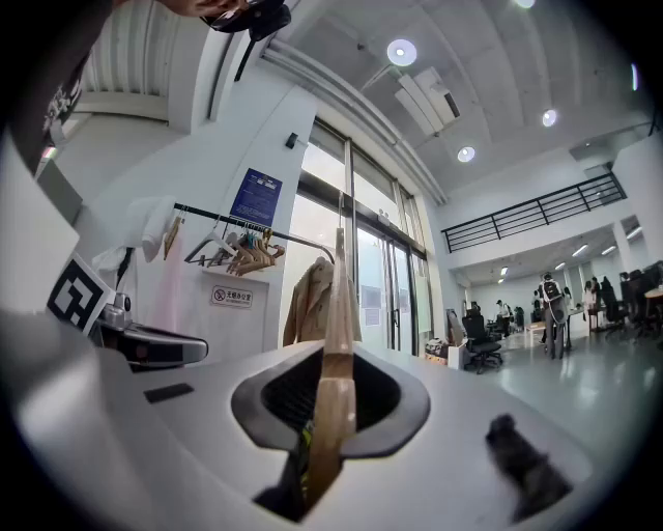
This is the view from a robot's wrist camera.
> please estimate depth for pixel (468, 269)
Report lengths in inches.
137.4 in
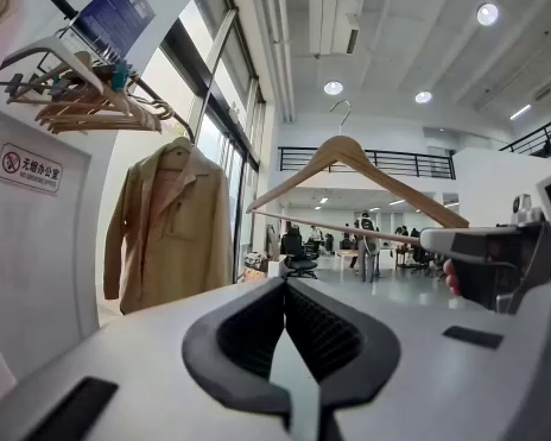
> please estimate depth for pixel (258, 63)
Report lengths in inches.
117.3 in
